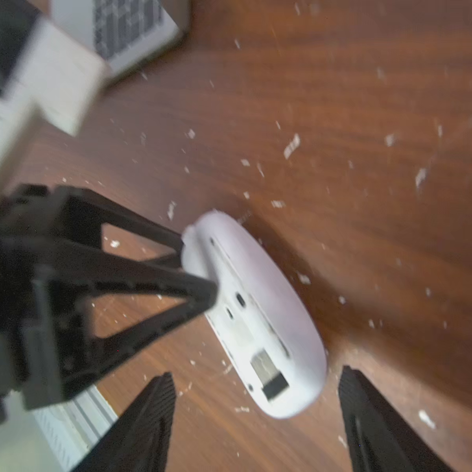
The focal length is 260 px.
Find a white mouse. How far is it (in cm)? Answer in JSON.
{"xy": [260, 321], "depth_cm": 13.4}
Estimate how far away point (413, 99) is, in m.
0.120
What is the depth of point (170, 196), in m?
0.211
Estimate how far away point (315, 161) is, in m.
0.145
